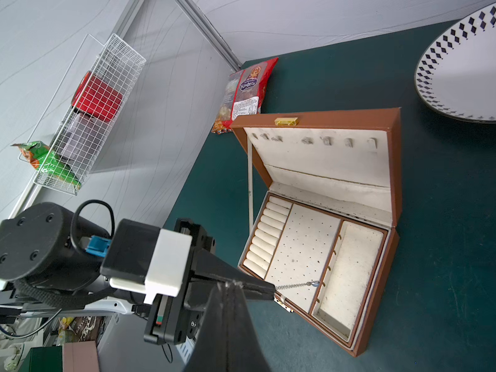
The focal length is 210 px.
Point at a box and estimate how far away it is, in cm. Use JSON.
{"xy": [324, 235], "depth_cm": 35.2}
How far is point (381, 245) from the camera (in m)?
0.295
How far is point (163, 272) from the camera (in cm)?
12.4
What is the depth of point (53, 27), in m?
0.526
